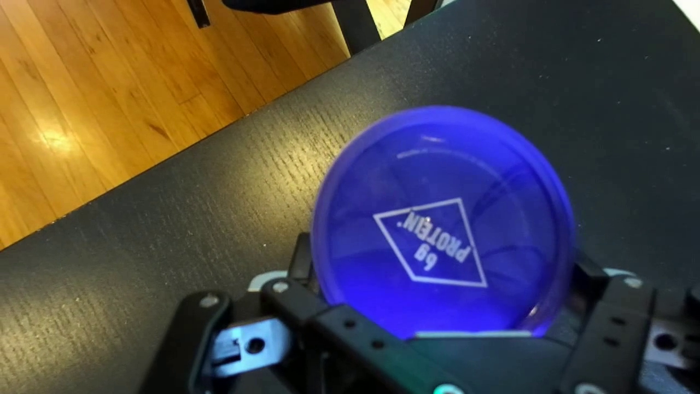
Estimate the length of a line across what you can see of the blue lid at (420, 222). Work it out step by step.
Physical size: about 9.0 cm
Opposite edges: (312, 225), (573, 218)
Apparent size = sqrt((573 - 312)^2 + (225 - 218)^2) = 261 px
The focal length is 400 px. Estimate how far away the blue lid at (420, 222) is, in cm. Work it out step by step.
Distance from the camera = focal length * physical size / apparent size = 400 * 9.0 / 261 = 13.8 cm
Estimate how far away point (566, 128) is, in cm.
28.3
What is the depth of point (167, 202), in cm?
24.5
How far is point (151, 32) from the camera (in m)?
1.026
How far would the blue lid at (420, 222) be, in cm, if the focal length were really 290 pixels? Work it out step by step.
Distance from the camera = focal length * physical size / apparent size = 290 * 9.0 / 261 = 10.0 cm
